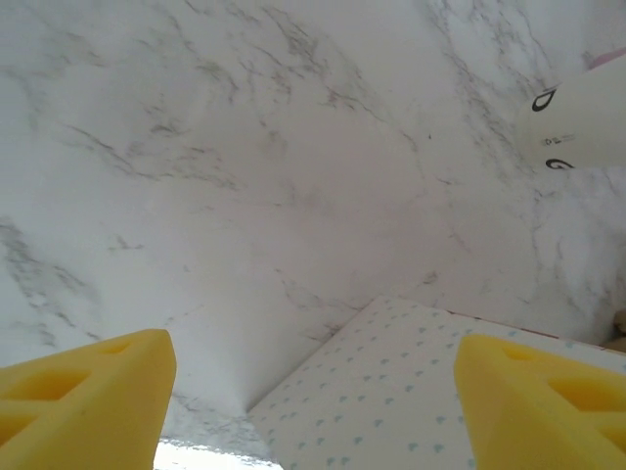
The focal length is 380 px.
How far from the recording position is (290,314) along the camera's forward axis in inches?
8.87

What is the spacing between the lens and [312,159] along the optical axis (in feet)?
0.76

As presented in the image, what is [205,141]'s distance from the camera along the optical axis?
8.05 inches

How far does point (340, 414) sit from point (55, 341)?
136 millimetres

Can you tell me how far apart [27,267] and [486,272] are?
294 millimetres

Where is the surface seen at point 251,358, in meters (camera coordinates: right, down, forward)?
(-0.033, 0.070, 0.215)

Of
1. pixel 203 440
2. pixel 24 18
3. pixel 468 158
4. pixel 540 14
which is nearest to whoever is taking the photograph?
pixel 24 18

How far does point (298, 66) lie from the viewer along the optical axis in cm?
22.8

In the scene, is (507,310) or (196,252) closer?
(196,252)

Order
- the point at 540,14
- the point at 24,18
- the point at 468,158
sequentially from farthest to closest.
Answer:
1. the point at 540,14
2. the point at 468,158
3. the point at 24,18

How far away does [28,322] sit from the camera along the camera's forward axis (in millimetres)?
170

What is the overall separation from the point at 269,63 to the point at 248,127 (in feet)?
0.13

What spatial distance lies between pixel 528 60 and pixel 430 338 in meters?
0.27

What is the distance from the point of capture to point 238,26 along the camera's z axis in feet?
0.69

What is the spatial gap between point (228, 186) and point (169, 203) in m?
0.03

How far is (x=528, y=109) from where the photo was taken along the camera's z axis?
0.988 ft

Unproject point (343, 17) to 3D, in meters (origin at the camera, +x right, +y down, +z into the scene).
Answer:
(0.021, -0.138, 0.241)

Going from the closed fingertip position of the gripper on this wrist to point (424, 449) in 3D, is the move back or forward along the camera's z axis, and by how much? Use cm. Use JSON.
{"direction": "forward", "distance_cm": 4.3}

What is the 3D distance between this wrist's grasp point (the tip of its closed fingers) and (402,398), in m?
0.09

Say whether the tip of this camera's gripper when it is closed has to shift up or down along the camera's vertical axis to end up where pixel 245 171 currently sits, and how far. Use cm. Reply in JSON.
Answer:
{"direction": "up", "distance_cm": 6.5}

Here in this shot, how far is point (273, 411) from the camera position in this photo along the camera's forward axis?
0.20 meters

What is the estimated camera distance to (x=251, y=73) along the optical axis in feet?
0.71

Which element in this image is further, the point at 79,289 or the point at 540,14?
the point at 540,14

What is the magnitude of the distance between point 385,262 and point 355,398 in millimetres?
100

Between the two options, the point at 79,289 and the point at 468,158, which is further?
the point at 468,158

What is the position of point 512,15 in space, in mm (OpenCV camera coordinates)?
(165, -180, 310)

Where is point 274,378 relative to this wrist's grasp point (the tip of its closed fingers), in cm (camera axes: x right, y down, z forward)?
(-2.2, 5.4, 12.6)
